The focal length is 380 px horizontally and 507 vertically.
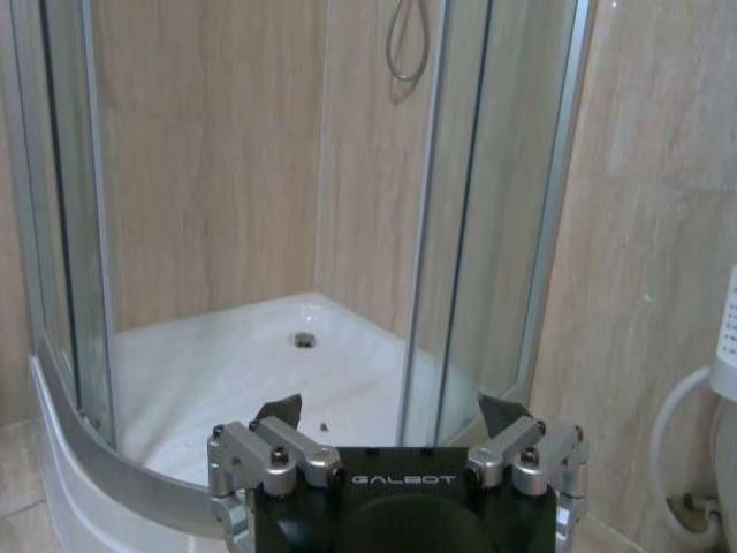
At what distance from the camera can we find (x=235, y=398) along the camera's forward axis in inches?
38.23

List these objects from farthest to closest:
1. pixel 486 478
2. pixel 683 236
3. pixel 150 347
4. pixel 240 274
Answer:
pixel 240 274 > pixel 150 347 > pixel 683 236 > pixel 486 478

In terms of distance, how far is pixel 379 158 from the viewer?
1.248 m

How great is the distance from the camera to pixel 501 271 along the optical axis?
0.789 meters

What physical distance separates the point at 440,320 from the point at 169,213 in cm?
84.8

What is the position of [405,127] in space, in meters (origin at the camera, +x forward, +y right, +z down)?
(1.172, 0.110, -0.368)

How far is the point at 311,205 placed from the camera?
1.436 m

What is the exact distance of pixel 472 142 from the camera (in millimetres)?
613

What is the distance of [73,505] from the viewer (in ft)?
2.191

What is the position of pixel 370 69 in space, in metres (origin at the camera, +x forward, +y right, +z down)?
(1.242, -0.002, -0.535)

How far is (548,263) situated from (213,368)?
92.0 centimetres

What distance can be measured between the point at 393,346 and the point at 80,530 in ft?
2.740

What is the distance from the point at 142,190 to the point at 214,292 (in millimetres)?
314

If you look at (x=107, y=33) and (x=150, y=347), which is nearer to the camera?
(x=107, y=33)

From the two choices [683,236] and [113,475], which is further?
[683,236]

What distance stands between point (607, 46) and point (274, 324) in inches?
43.63

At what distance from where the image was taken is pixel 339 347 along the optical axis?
4.129ft

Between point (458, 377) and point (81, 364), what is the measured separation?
27.92 inches

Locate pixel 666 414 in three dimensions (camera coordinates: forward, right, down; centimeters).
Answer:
(58.5, 46.6, 15.4)

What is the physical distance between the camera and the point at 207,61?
1.091 meters

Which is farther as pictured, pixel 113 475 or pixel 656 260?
pixel 656 260

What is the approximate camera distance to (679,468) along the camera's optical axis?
77.9 cm

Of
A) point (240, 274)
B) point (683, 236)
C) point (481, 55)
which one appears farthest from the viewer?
point (240, 274)
